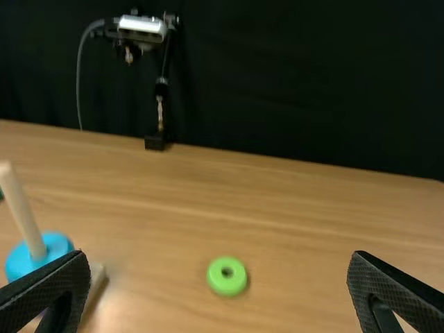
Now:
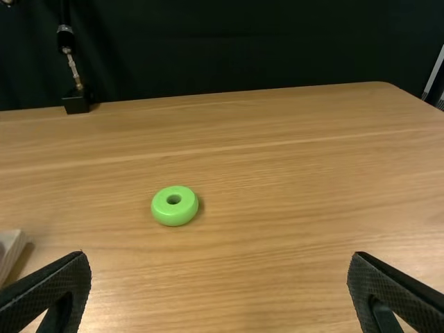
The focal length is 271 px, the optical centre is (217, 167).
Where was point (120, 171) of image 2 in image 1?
[183, 224]
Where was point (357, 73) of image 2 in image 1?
[419, 164]
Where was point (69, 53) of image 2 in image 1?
[160, 101]
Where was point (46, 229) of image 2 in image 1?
[120, 267]
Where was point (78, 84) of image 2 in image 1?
[160, 126]
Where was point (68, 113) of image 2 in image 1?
[146, 148]
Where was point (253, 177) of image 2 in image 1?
[298, 264]
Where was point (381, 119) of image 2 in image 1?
[434, 230]
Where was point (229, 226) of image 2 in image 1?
[269, 311]
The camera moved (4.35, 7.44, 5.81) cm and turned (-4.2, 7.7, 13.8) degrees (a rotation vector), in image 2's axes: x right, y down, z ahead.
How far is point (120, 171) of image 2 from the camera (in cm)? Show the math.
Match in image 1: (183, 224)
Lens distortion: small
With the camera's turn undone = (183, 224) rotated by (4.2, -7.7, -13.8) degrees = (159, 216)
Shift in y = 216 - 171 = 45 px
Pixels from centre = 216 - 167 = 49 px
Depth = (focal length * move down - pixels from centre * move ahead) / shift = (271 * 7.44 - 49 * 5.81) / 45 = (2016.24 - 284.69) / 45 = 1731.55 / 45 = 38.5 cm
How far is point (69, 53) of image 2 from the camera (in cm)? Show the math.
Match in image 1: (160, 101)
Lens distortion: small
With the camera's turn undone = (160, 101) rotated by (4.2, -7.7, -13.8) degrees = (102, 98)
Shift in y = 98 - 53 = 45 px
Pixels from centre = 98 - 167 = -69 px
Depth = (focal length * move down - pixels from centre * move ahead) / shift = (271 * 7.44 - (-69) * 5.81) / 45 = (2016.24 - (-400.89)) / 45 = 2417.13 / 45 = 53.7 cm
